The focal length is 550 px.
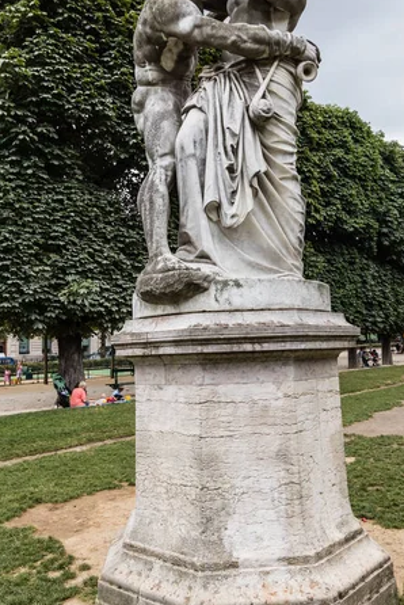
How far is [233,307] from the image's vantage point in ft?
10.7

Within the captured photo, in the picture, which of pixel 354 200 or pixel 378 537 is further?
pixel 354 200

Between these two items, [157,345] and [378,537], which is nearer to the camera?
[157,345]

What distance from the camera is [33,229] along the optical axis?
13382mm

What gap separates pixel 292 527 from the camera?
3151 mm

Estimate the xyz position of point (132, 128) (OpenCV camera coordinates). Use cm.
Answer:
(-184, -460, 1446)

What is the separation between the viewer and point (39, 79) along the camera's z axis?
13217mm

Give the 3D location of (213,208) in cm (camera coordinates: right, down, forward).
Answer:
(7, -61, 353)

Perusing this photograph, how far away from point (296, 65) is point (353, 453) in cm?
607

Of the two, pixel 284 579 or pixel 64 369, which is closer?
pixel 284 579

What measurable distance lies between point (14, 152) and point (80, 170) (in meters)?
1.73

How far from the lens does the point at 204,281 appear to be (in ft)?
10.8

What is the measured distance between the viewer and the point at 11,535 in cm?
542

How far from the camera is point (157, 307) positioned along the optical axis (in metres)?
3.54

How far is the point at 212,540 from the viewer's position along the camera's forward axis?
3.10 m

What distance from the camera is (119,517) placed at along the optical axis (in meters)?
5.84

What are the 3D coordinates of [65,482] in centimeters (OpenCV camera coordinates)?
(-177, 234, 728)

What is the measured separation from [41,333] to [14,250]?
2624mm

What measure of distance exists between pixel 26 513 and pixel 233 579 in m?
3.87

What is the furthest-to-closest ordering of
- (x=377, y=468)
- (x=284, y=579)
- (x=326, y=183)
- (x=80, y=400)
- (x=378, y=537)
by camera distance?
1. (x=326, y=183)
2. (x=80, y=400)
3. (x=377, y=468)
4. (x=378, y=537)
5. (x=284, y=579)

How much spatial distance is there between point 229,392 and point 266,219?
119 centimetres

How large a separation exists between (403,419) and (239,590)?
30.4ft

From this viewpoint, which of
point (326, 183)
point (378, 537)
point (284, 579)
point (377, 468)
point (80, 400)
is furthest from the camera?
point (326, 183)
